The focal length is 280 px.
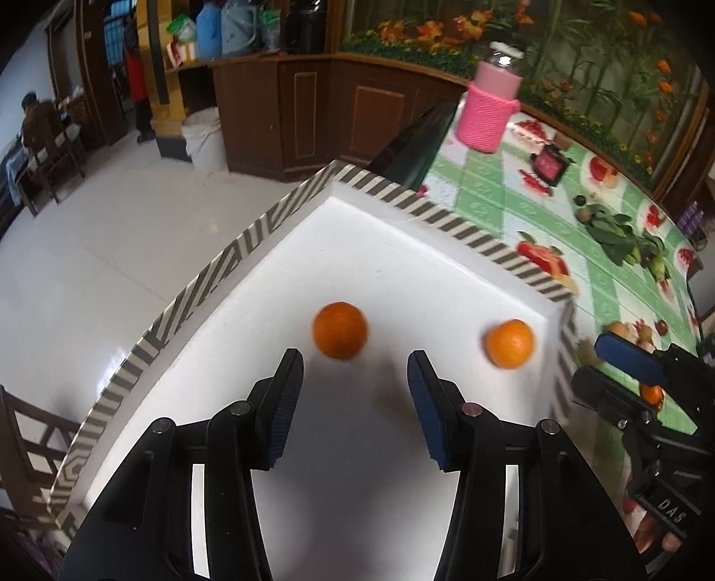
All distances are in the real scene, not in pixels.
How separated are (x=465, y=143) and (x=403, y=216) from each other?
27.4 cm

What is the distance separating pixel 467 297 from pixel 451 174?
190 mm

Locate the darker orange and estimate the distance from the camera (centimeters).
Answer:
(341, 330), 14.2 centimeters

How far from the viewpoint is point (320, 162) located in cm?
144.3

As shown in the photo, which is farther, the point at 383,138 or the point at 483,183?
the point at 383,138

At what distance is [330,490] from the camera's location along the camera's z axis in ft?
0.379

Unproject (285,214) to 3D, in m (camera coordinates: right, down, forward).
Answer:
(-0.047, -0.053, 0.179)

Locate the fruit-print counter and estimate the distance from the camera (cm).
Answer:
(505, 188), 31.4 cm

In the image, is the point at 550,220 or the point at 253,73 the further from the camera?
the point at 253,73

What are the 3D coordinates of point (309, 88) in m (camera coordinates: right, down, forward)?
(-0.211, -0.958, 1.025)

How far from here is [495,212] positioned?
10.92 inches

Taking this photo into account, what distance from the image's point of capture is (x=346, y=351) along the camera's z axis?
0.145 m

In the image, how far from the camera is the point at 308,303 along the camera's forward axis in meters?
0.172

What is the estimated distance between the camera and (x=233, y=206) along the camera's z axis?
131.6 cm

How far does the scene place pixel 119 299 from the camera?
0.945 metres

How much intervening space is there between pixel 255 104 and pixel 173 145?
0.914m

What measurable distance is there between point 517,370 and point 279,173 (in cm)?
151.8

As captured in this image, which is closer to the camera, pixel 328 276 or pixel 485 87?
pixel 328 276

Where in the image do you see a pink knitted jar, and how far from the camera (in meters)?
(489, 114), 0.306 meters

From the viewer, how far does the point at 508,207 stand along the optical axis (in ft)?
0.945
